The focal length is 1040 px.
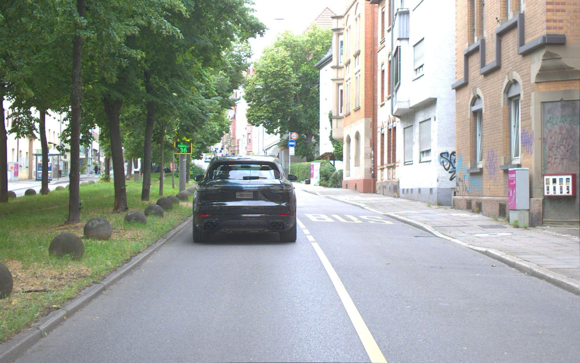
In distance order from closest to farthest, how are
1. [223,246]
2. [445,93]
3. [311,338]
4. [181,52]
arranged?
[311,338], [223,246], [181,52], [445,93]

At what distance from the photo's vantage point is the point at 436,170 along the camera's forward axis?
3830 cm

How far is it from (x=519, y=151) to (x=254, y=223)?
1098cm

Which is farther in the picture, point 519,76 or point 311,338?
point 519,76

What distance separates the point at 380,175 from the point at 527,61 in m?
31.1

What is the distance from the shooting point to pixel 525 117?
27084mm

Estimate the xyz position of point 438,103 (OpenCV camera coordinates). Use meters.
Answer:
(5.55, -2.71, 38.16)

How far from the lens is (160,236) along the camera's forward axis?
64.0 feet

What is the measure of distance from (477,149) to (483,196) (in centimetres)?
166

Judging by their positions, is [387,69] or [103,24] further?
[387,69]

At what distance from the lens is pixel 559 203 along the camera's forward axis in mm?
23918

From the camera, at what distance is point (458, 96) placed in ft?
120

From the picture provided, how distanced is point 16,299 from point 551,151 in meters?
16.6

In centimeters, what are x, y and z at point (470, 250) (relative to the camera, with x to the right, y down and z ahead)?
(344, 136, 1951)

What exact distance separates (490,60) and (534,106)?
4665mm

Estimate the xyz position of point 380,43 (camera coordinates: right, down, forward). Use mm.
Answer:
(5074, -7293, 56728)

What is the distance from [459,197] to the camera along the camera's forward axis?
36628 millimetres

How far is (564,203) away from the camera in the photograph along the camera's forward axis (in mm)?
23872

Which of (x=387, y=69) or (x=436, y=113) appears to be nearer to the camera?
(x=436, y=113)

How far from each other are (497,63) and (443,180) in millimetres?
8905

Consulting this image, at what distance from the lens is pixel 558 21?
76.1 feet

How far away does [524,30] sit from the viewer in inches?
1019

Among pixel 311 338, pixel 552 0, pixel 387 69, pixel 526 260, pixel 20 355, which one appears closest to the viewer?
pixel 20 355
